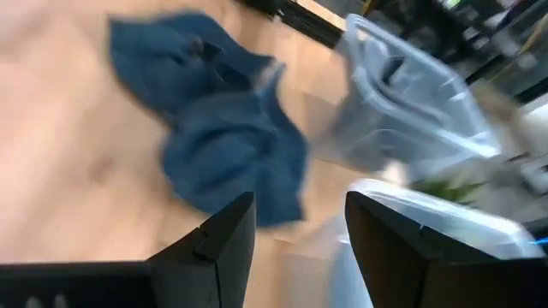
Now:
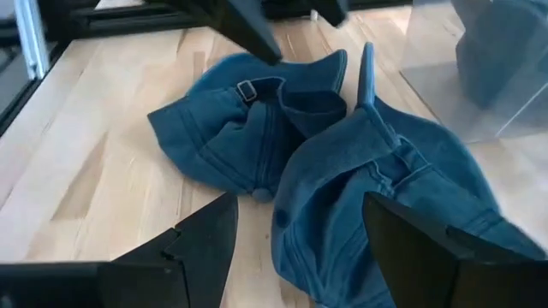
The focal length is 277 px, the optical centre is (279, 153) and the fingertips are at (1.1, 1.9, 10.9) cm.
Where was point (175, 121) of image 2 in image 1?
[130, 33]
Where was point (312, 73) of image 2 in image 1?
[247, 60]
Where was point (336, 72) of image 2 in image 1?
[260, 66]
